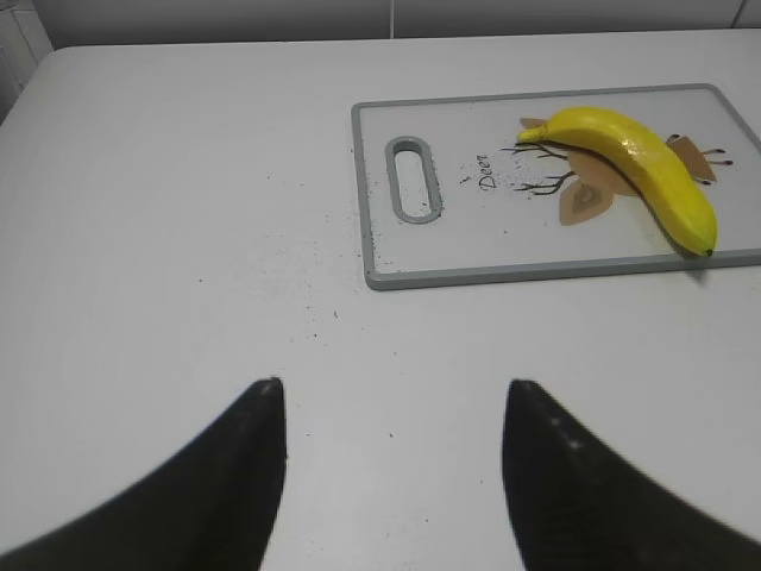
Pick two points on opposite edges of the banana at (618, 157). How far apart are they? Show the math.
Real size ≈ 16.2 cm
Edges: (553, 115), (716, 221)
Size in pixels = √((716 − 553)² + (221 − 115)²) = 194 px
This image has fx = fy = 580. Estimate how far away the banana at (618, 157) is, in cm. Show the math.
Distance = focal length × real size ÷ size in pixels = 580 × 16.2 ÷ 194 = 48.4 cm
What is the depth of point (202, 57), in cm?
63.4
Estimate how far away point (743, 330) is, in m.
0.41
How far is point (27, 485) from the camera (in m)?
0.34
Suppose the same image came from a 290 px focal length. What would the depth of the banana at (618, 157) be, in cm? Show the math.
Distance = focal length × real size ÷ size in pixels = 290 × 16.2 ÷ 194 = 24.2 cm
